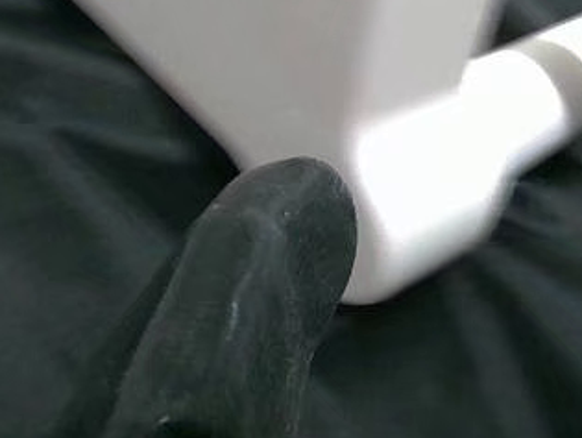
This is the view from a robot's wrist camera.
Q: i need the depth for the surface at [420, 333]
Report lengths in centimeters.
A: From the viewpoint of this photo, the surface at [420, 333] is 20.0 centimeters away.
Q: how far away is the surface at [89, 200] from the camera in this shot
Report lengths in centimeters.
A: The range from the camera to the surface at [89, 200] is 21.6 centimeters.
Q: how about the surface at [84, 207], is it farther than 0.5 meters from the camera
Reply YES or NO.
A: NO.
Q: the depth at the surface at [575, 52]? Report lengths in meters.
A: The camera sees the surface at [575, 52] at a depth of 0.219 meters.
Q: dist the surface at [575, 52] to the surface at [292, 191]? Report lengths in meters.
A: distance from the surface at [575, 52] to the surface at [292, 191] is roughly 0.166 meters
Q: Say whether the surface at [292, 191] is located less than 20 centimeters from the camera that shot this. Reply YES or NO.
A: YES.
